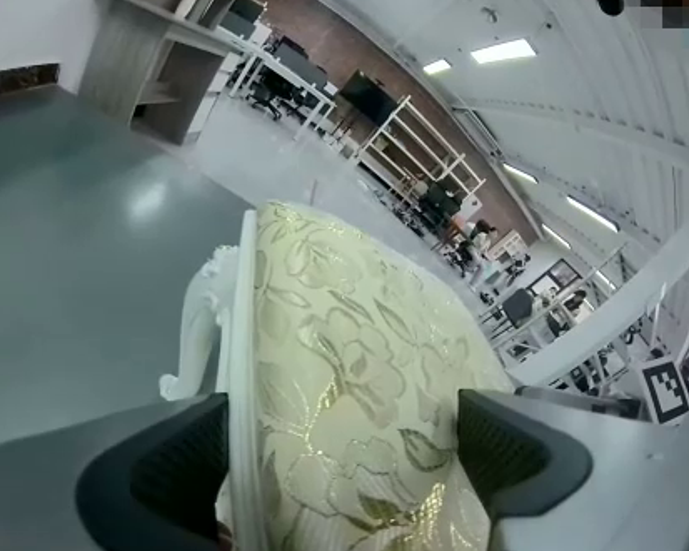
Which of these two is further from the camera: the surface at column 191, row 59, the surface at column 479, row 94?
I'd go with the surface at column 479, row 94.

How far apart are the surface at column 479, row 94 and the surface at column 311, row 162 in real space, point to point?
Just about 12.4 ft.

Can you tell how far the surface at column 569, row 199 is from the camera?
About 11.5 ft from the camera.

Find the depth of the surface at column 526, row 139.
About 13.0 ft from the camera.

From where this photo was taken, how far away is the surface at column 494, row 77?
I'd say 10.1 ft.

